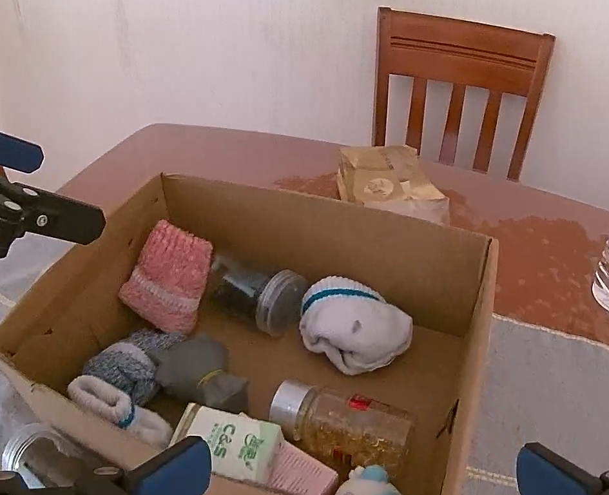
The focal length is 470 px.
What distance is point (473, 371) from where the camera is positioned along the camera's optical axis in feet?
0.776

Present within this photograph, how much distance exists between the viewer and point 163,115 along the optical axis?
1422mm

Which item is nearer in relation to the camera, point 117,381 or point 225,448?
point 225,448

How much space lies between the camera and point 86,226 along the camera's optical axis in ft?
0.683

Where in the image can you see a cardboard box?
[472, 354]

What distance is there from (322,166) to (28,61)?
1507 mm

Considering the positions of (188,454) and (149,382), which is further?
(149,382)

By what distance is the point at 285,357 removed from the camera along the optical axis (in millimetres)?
373

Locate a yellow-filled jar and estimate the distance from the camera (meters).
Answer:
[350,413], 0.283 meters

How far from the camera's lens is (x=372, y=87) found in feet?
3.715

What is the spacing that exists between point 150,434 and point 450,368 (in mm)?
231

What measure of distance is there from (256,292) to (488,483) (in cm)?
22.4

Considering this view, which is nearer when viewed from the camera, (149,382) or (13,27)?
(149,382)

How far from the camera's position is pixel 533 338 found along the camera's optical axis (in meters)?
0.379

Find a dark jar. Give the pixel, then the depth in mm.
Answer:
(259,294), 370 mm

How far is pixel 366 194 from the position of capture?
46.8cm

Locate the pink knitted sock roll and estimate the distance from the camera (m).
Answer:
(167, 275), 0.370 m

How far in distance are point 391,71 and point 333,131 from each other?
0.267 m

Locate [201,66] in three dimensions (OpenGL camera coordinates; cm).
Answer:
(-29.8, 51.9, -127.2)

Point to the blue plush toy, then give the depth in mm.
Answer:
(371, 494), 236 mm

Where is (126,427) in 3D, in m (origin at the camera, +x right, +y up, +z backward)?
(-0.113, -0.106, -0.268)

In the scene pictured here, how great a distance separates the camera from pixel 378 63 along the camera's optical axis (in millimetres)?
1021

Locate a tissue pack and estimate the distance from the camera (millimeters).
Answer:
[233,438], 263 millimeters
